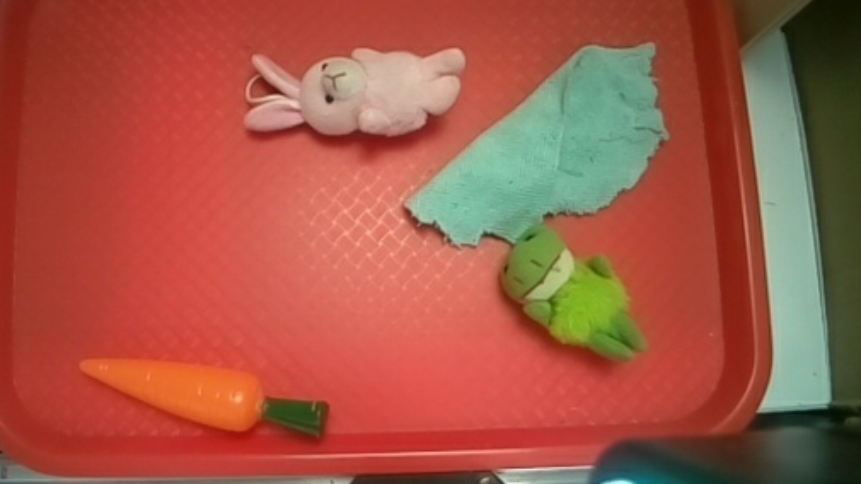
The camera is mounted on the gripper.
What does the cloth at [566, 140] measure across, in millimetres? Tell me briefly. A grasp on the cloth at [566, 140] requires a jaw opening of about 69mm.
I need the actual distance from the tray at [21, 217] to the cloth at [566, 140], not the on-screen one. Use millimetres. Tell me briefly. distance from the tray at [21, 217] to the cloth at [566, 140] is roughly 293mm
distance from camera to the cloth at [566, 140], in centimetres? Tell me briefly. The distance between the lens and the cloth at [566, 140] is 29.3cm.
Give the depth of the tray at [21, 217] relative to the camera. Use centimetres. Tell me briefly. From where the picture was taken, the tray at [21, 217] is about 29.1cm away.
